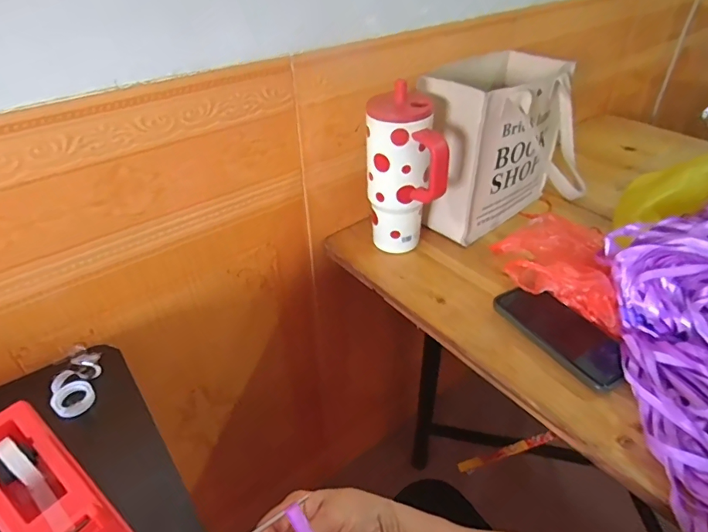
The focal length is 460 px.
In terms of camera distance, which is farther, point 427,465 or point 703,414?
point 427,465

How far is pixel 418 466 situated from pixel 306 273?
2.559 feet

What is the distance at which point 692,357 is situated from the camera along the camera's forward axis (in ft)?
1.538

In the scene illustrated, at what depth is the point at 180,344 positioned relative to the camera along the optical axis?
0.668 m

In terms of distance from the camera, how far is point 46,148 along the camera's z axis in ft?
1.451

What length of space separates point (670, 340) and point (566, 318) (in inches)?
4.41

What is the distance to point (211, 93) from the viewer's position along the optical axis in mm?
521

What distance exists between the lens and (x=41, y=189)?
0.458 meters

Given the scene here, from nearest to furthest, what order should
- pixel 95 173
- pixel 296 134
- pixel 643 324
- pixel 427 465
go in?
pixel 95 173 < pixel 643 324 < pixel 296 134 < pixel 427 465

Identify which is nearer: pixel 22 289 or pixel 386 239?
pixel 22 289

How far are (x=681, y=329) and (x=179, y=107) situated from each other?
1.932 feet

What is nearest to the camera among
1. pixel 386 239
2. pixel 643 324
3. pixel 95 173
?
pixel 95 173

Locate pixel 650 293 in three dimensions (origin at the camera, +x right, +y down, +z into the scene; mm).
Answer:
(333, 31, 519)

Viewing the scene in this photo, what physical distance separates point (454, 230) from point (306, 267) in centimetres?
23.9

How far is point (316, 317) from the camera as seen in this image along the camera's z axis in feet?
2.725

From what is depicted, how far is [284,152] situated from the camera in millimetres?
613

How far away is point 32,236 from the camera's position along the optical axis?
1.557ft

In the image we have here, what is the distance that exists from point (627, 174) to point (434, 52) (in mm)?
470

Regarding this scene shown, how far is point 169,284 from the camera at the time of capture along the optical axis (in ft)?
1.991

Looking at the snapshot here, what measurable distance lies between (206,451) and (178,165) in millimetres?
511

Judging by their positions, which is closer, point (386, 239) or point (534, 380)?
point (534, 380)

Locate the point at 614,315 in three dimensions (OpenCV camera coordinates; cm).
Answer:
(29.8, 5.6, 53.0)

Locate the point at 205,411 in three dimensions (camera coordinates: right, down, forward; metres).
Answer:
(-0.244, 0.240, 0.762)
